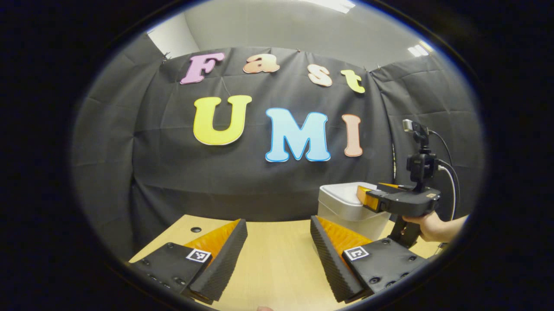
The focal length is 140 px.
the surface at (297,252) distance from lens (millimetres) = 452
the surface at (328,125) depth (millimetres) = 860
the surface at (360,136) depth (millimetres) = 906
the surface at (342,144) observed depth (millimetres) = 861
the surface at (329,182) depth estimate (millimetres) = 821
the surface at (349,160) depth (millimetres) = 866
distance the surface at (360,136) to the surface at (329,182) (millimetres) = 491
